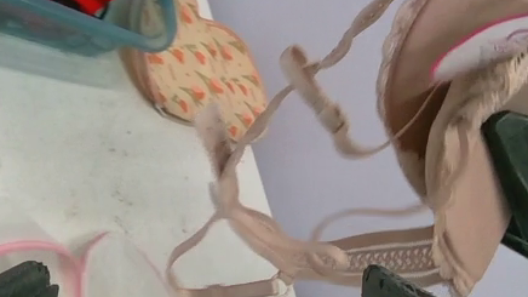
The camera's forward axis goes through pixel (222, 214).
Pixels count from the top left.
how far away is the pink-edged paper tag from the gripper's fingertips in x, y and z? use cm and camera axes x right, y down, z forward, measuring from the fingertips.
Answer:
(10.8, -8.1, 4.0)
